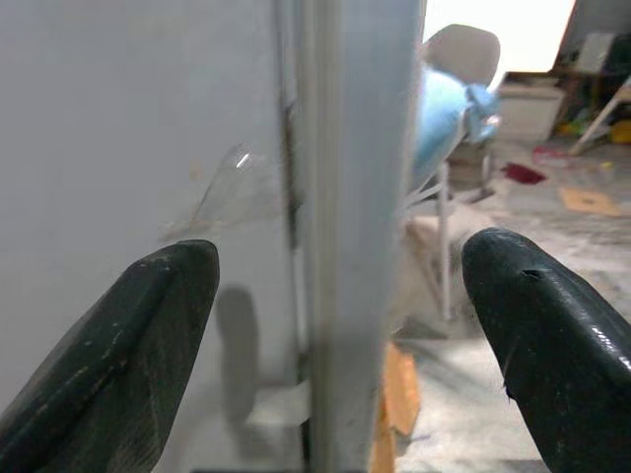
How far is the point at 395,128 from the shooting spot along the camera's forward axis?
0.113m

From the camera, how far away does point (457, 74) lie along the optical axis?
35.73 inches

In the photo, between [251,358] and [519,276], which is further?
[251,358]

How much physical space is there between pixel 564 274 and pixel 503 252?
1.5 cm

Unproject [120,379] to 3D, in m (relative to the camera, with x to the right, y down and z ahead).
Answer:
(-0.029, 0.021, 0.057)

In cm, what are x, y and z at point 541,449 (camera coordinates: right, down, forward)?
(4.0, 3.8, 7.1)

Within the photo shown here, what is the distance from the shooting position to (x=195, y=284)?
84 millimetres

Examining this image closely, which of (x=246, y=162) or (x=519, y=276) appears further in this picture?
(x=246, y=162)

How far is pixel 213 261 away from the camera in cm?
9.9

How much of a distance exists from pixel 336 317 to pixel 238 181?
0.204ft

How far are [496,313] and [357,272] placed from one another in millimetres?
60

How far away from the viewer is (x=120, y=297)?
67 millimetres

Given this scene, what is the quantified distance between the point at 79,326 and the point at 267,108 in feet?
0.247

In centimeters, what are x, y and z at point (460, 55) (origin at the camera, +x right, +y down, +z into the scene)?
(33.5, -42.4, 93.0)

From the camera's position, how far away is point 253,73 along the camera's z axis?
109mm

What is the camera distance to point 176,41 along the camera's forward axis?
0.340 feet

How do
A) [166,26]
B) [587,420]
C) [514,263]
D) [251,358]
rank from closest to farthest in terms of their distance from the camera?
1. [587,420]
2. [514,263]
3. [166,26]
4. [251,358]

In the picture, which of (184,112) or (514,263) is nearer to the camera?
(514,263)

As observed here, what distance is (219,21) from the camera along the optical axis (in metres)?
0.103

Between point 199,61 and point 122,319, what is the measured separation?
7.5 centimetres

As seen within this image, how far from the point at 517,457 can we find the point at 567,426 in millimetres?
985

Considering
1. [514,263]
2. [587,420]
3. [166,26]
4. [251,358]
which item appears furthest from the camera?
[251,358]

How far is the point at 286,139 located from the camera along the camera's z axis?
117 millimetres
